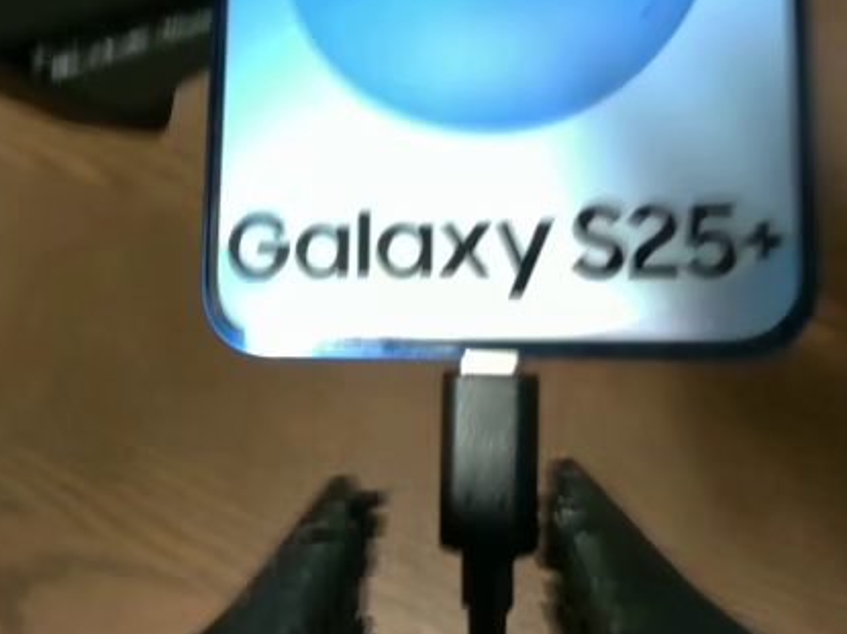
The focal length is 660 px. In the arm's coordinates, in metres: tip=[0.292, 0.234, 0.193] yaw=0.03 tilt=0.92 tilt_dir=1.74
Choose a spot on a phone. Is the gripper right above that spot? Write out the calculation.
Phone: pixel (509, 155)
Where the gripper would land: (435, 530)
Offset right in the picture ≈ 0.016 m
Offset up in the picture ≈ 0.038 m
Picture right, in the arm's axes = (cos(yaw), sin(yaw)) = (cos(0.03), sin(0.03)) = (1.000, 0.030)
Picture up, in the arm's axes = (-sin(yaw), cos(yaw)) = (-0.030, 1.000)
Move = offset right * picture right + offset up * picture up = 0.016 * (1.000, 0.030) + 0.038 * (-0.030, 1.000) = (0.015, 0.038) m
Goal = tip + move = (0.292, 0.234) + (0.015, 0.038) = (0.307, 0.272) m
Length of the move = sqrt(0.015^2 + 0.038^2) = 0.041 m
Lined up (within 0.02 m)? 0.041 >= 0.02, so no
